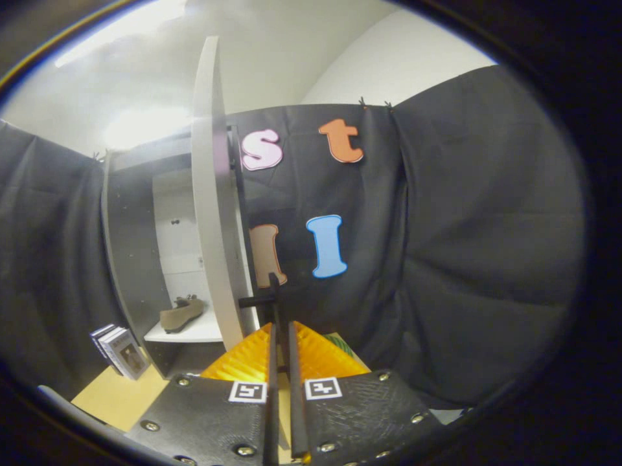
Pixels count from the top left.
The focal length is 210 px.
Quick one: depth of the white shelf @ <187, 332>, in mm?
Depth: 458mm.
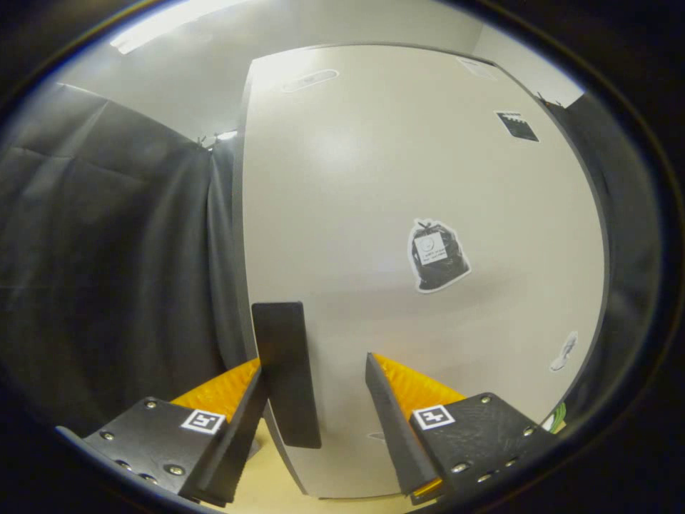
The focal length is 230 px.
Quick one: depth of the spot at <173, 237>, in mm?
Depth: 606mm.
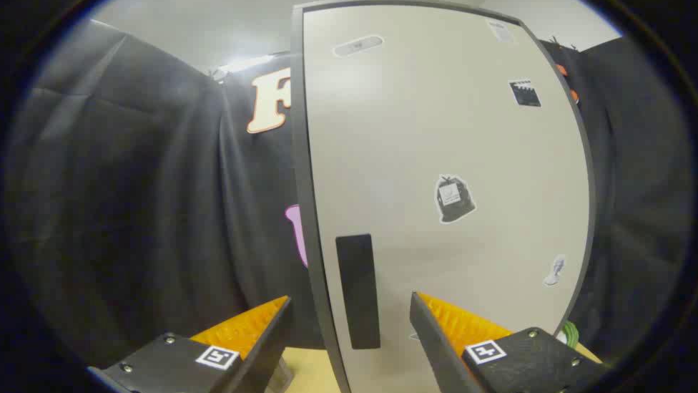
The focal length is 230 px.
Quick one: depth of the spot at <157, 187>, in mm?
Depth: 594mm.
